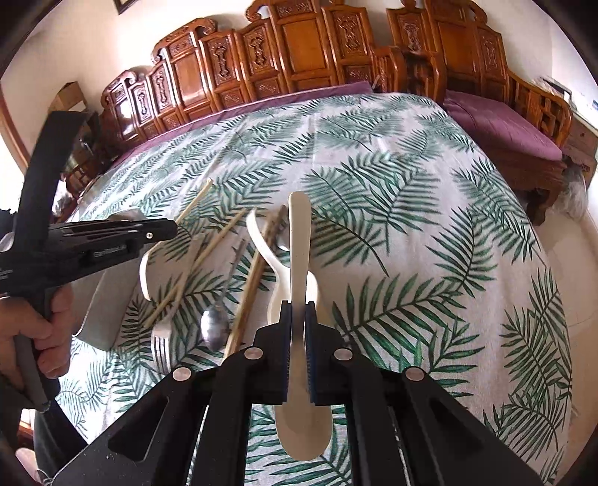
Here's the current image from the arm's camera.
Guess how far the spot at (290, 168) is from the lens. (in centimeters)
Looks like 32.5 centimeters.
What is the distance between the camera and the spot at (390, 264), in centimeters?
About 20.0 centimeters.
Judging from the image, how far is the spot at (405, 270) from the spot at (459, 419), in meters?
Approximately 0.163 meters.
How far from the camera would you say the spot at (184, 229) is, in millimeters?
It's 300 millimeters away.
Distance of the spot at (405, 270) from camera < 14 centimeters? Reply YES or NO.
NO
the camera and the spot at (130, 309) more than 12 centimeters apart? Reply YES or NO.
YES
